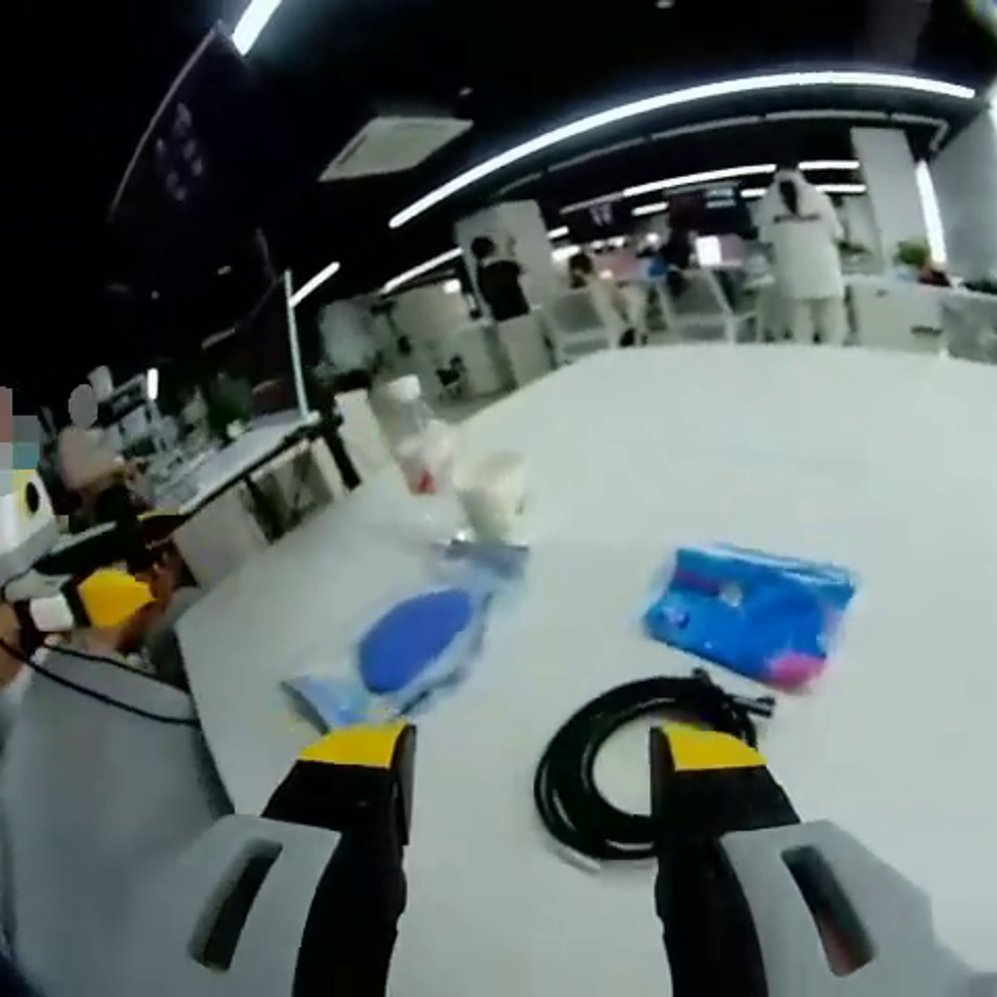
(1) To make the blue tissue pack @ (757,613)'s bounding box enclose the thin white strip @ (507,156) as well, do you extend it on the right or left side?
Solution: left
(2) Using a camera frame where z increases straight out from the lens, is the z value of the blue tissue pack smaller than that of the thin white strip?
Solution: yes
(3) If a ripple spread out evenly in all directions from the camera, which object would it pass second, the paper cup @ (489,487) or the blue tissue pack?
Solution: the paper cup
(4) If the blue tissue pack were moved halfway toward the thin white strip, would it then be left of the thin white strip in the camera's view?
Solution: no
(5) In pixel coordinates with the origin at the top-left and y increasing downward, which has the larger y value: the blue tissue pack or the thin white strip?
Solution: the blue tissue pack
